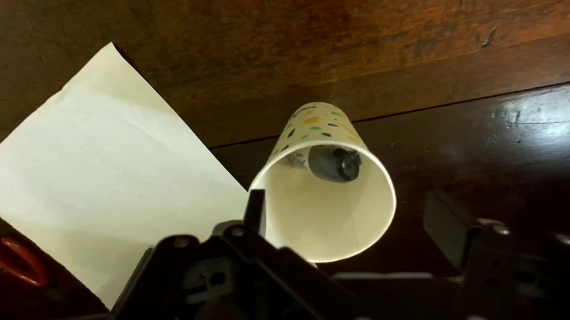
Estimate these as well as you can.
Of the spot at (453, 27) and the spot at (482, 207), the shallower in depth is the spot at (453, 27).
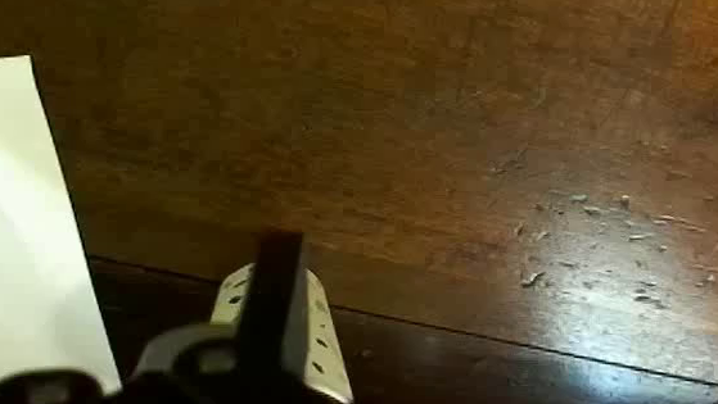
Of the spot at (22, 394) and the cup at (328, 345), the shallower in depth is the spot at (22, 394).
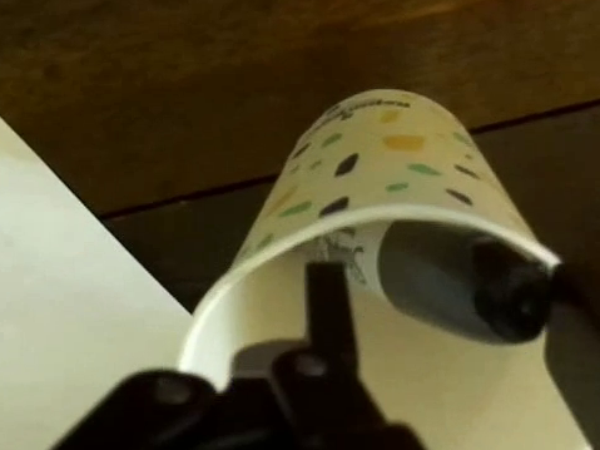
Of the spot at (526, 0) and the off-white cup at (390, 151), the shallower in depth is the off-white cup at (390, 151).
